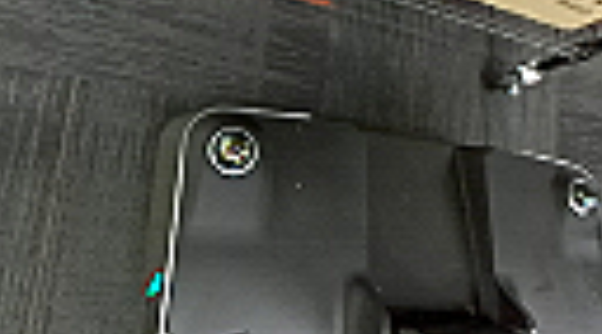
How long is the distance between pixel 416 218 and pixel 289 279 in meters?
0.215

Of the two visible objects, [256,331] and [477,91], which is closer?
[256,331]

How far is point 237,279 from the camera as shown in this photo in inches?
17.35

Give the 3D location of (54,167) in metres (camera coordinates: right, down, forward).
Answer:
(-0.379, 0.000, 0.649)

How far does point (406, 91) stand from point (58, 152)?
661 mm

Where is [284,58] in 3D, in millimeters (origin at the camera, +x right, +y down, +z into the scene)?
(-31, -205, 808)

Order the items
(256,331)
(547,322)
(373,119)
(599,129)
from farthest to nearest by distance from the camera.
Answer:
1. (599,129)
2. (373,119)
3. (547,322)
4. (256,331)

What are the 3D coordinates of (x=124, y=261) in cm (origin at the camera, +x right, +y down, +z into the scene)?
(-27.9, 15.0, 66.8)

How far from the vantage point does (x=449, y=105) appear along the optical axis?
3.061 feet

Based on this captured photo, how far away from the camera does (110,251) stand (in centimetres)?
66.2

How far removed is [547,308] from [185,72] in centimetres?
67.2

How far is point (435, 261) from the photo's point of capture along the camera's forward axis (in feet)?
1.861

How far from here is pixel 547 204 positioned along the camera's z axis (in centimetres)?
62.4

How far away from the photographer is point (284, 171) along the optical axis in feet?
1.607

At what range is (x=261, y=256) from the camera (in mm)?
456

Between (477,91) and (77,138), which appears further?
(477,91)

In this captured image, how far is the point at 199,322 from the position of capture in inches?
16.52

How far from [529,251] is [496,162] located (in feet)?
0.439

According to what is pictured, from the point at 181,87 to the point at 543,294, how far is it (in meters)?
0.650

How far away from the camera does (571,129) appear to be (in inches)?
41.48

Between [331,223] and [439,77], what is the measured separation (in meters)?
0.577

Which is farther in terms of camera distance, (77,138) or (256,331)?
(77,138)

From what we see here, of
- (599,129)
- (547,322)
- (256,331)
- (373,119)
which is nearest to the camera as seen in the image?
(256,331)
